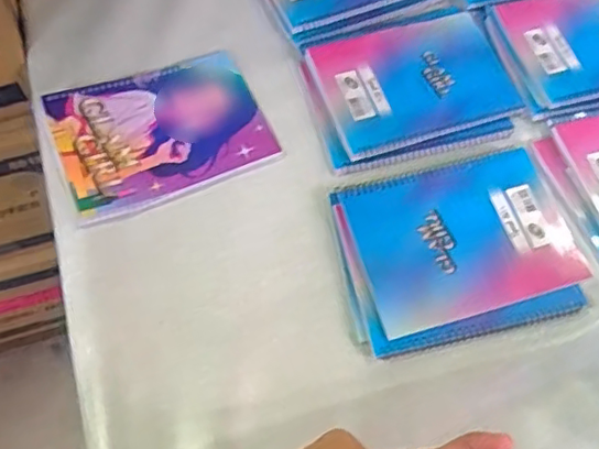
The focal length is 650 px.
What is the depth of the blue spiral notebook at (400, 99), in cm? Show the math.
Endpoints: (326, 109), (500, 61)
Physical size ≈ 19.3 cm
Apparent size = √((500 - 326)² + (109 - 61)²) = 180 px
Depth = focal length × physical size / apparent size = 650 × 19.3 / 180 = 69.7 cm
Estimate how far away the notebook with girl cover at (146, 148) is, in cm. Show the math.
Endpoints: (61, 165), (256, 101)
Physical size ≈ 20.5 cm
Apparent size = √((256 - 61)² + (165 - 101)²) = 205 px
Depth = focal length × physical size / apparent size = 650 × 20.5 / 205 = 65.0 cm
